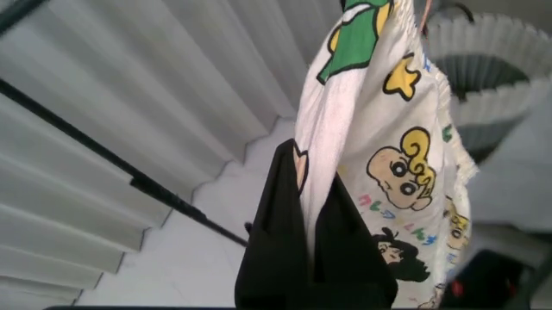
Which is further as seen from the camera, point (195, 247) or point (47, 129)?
point (195, 247)

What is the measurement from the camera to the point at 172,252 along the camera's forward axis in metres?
1.49

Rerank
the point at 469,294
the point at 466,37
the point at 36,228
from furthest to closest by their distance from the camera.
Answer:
the point at 36,228, the point at 466,37, the point at 469,294

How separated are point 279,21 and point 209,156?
0.79 m

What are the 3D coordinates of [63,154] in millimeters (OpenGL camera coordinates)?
(-891, 15, -1164)

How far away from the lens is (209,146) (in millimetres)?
1522

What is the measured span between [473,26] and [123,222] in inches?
69.65

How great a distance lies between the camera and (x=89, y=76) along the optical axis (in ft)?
3.45

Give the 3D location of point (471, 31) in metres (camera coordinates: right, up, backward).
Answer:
(0.637, 0.412, -0.889)

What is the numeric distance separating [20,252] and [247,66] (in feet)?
4.41

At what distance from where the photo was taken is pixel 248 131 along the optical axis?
1.61 m

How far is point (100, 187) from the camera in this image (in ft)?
4.31

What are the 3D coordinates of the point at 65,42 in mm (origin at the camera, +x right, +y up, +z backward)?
(-734, 407, -962)

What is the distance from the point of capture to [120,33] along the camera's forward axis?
1024 millimetres

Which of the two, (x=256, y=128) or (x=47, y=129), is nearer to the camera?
(x=47, y=129)

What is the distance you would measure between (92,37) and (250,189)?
3.133 ft

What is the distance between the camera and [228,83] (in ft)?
4.37

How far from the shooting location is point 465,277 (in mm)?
702

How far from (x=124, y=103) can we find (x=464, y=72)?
4.418 feet

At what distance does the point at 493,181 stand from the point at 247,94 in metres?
1.12

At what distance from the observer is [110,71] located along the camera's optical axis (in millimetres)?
1081

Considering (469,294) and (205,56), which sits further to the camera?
(205,56)

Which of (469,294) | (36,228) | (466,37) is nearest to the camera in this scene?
(469,294)
